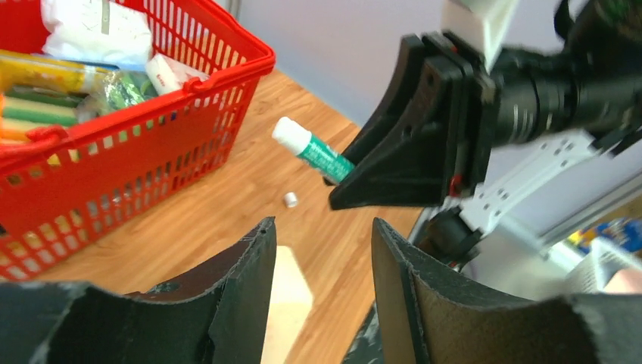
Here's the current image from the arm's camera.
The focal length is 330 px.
Laterally, the green glue stick at x=291, y=134 lies away from the gripper tips by 0.8 in to the left.
In the pointing direction, the distance still to close between the jaws and the green glue stick at x=291, y=134 is 3.0 in.
